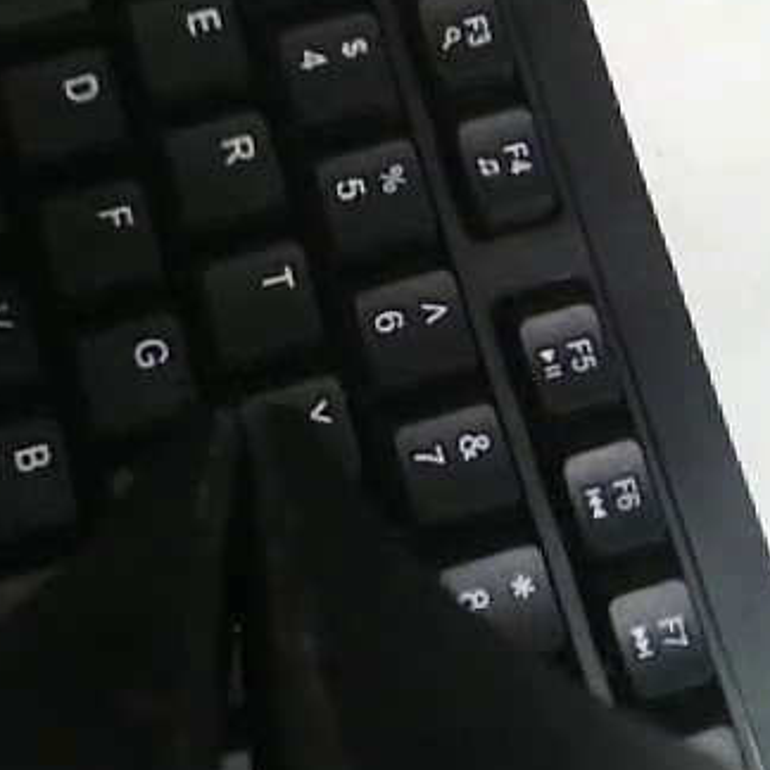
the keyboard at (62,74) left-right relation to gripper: left
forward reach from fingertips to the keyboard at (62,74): 5.7 centimeters
